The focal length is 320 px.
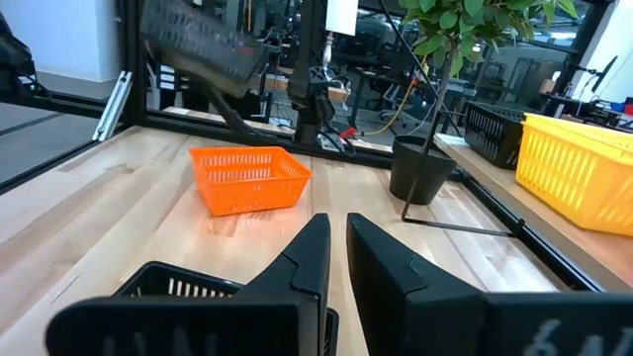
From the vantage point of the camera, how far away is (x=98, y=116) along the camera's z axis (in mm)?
653

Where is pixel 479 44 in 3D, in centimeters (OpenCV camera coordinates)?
(22.9, -18.4, 44.8)

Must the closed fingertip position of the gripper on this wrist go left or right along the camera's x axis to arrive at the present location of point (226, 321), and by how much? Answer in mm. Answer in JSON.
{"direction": "left", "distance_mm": 20}

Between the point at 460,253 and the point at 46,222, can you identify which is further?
the point at 460,253

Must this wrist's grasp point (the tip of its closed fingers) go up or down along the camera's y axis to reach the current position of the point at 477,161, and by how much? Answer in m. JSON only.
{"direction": "up", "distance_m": 0.036}

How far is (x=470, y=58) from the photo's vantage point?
47.8 cm

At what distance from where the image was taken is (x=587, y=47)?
3339 mm

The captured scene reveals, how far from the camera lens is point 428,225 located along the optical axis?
513 millimetres

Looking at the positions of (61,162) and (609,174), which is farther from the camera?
(61,162)

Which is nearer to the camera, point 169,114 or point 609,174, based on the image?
point 609,174

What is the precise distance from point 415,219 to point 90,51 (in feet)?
12.463

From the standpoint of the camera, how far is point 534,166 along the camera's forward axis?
0.283 m

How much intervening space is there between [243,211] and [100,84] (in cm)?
363.6

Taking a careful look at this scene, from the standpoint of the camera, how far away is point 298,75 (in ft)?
2.059

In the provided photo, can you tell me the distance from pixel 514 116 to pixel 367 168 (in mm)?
376

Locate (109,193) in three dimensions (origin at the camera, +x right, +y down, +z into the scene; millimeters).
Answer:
(-269, 21, 424)

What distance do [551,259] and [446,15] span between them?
1.229ft

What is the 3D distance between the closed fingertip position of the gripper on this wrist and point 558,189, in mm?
235

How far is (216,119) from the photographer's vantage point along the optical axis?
2.503 ft

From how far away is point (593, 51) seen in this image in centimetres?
330.0

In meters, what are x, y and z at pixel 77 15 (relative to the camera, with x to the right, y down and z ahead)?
(-2.251, -1.545, 3.059)

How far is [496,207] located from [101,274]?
0.615 meters

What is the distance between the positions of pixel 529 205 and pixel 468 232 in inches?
10.48

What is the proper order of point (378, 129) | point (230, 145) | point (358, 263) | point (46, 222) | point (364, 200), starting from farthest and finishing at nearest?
point (378, 129), point (230, 145), point (364, 200), point (46, 222), point (358, 263)

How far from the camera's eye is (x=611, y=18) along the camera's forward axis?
3203 mm

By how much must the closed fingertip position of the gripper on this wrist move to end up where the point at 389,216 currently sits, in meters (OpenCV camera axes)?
(0.108, 0.042, 0.407)

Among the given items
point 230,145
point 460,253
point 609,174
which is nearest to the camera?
point 609,174
